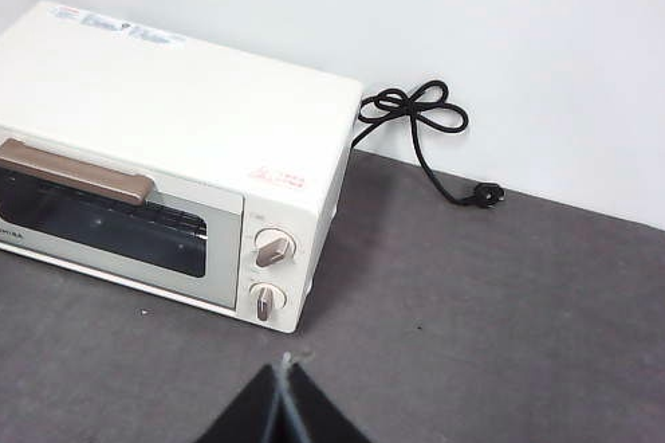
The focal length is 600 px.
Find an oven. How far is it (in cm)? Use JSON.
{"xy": [166, 90], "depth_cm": 57.8}
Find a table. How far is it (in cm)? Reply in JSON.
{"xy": [488, 330], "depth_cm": 69.3}
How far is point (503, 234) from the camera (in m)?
0.804
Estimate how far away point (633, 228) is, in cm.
84.4
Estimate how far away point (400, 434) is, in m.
0.595
